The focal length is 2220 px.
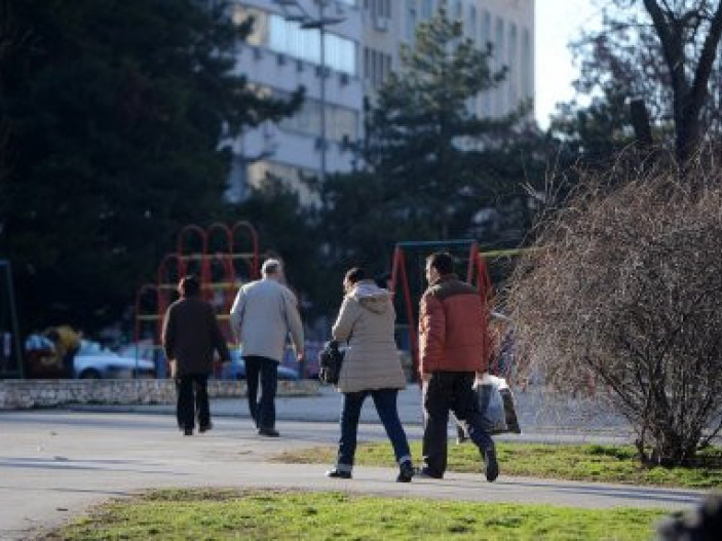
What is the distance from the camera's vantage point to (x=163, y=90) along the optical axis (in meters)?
49.5

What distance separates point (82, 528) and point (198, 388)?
10.4 meters

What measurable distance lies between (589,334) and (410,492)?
2.10 metres

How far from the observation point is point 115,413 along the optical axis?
2845 centimetres

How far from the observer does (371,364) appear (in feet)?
53.8

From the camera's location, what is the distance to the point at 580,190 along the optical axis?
17.6m

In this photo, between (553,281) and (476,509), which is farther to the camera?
(553,281)

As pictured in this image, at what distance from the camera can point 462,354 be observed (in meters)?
16.0

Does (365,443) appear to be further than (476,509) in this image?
Yes

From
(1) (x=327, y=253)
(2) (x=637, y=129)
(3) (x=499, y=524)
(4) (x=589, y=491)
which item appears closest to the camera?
(3) (x=499, y=524)

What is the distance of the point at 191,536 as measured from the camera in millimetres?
11702

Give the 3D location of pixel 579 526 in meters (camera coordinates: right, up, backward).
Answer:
(1.18, -1.37, -11.95)

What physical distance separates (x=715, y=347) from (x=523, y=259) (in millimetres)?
2045

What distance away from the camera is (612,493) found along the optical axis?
1496 cm

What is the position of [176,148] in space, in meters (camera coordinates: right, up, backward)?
(-4.27, 2.82, -51.40)

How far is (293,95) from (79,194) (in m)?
15.1

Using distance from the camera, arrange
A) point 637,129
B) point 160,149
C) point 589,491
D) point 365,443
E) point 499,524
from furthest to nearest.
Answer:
point 160,149 → point 637,129 → point 365,443 → point 589,491 → point 499,524

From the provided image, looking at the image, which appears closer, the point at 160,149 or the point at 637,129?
the point at 637,129

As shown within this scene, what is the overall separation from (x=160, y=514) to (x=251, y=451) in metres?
6.81

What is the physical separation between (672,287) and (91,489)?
14.4 ft

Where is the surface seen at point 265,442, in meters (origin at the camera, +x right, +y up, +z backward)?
(-0.89, -1.62, -20.84)

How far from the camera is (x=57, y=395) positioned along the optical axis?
1210 inches

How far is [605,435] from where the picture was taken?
60.0 ft
